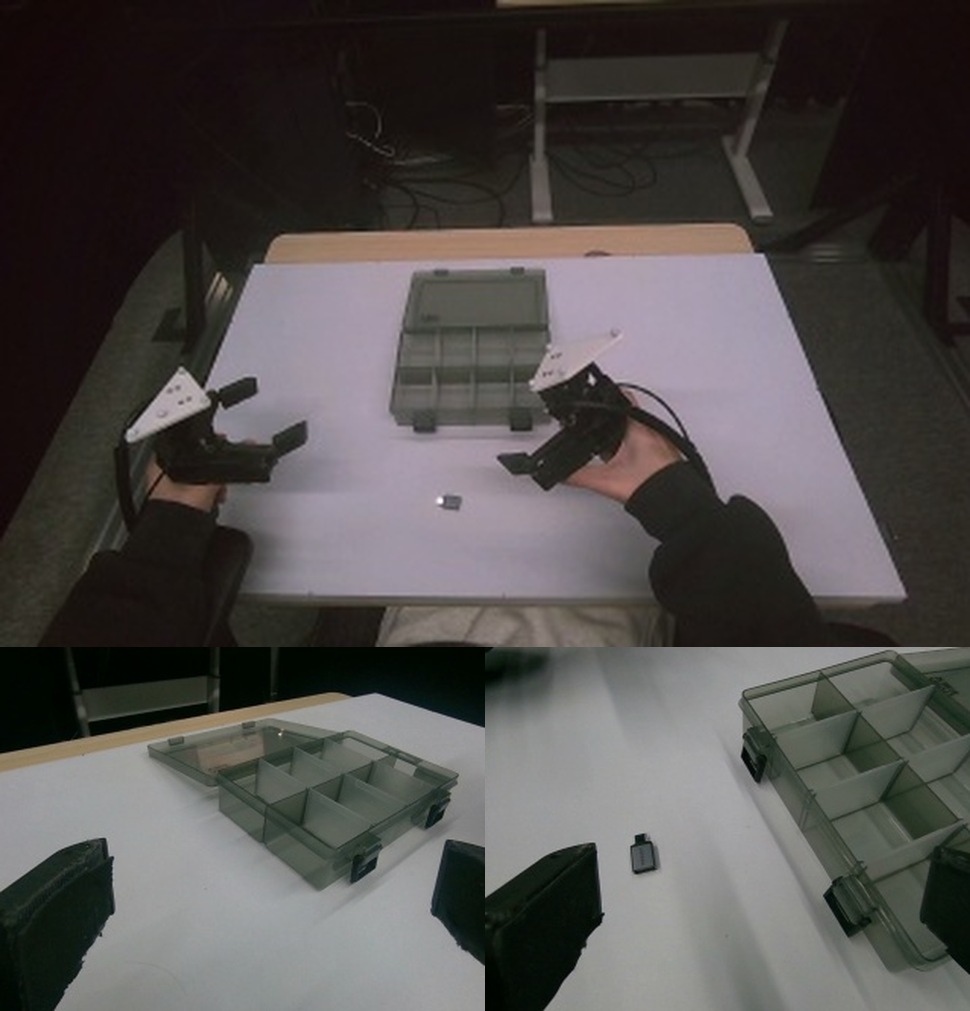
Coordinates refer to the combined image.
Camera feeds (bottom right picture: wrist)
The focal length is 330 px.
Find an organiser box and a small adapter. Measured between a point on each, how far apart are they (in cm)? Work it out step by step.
Organiser box: pixel (893, 775), depth: about 20.1 cm
Small adapter: pixel (643, 857), depth: about 20.7 cm
Difference across the image: about 16.3 cm
Depth difference = 20.7 - 20.1 = 0.6 cm
Straight-line distance = sqrt(difference across the image^2 + depth difference^2) = sqrt(16.3^2 + 0.6^2) = 16.3 cm
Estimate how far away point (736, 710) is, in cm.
28.2
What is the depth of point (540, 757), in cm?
26.3
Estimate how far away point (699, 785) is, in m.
0.242
